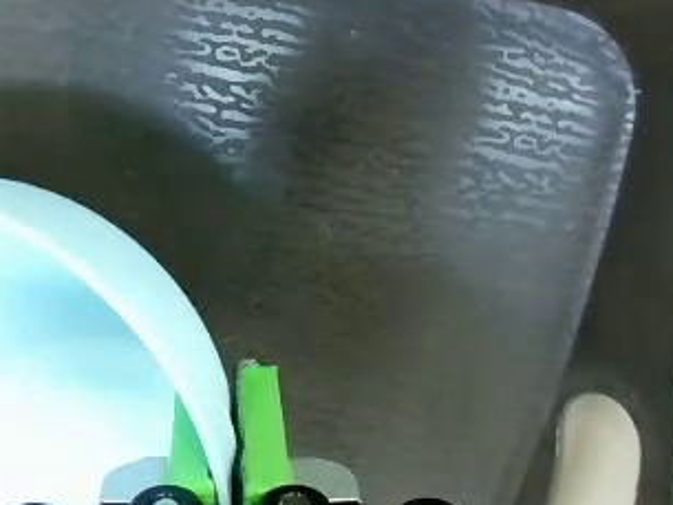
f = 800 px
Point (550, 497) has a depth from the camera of 20.7 cm.
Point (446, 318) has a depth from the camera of 18.5 cm.
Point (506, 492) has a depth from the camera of 20.6 cm.
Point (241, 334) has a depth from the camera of 18.6 cm.
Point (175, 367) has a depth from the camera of 12.3 cm.
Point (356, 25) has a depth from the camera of 15.9 cm.
